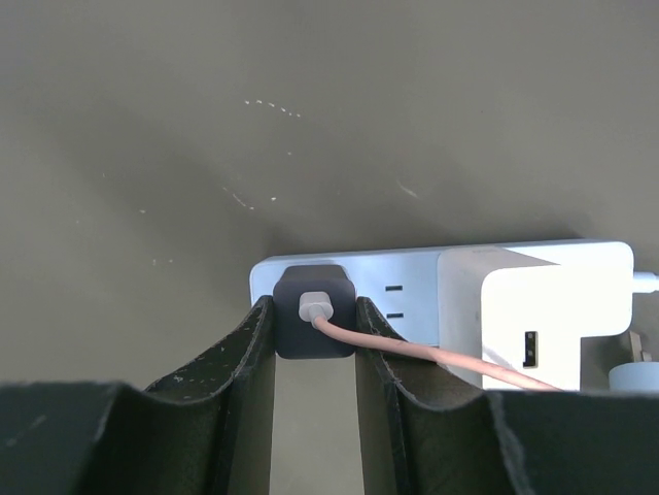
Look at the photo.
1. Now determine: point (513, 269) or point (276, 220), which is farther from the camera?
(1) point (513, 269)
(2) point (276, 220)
(2)
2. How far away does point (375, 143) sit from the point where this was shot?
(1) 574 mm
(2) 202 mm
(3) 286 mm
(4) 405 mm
(2)
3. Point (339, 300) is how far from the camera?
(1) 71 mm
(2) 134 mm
(2)
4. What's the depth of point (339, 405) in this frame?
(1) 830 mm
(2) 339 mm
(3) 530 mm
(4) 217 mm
(4)
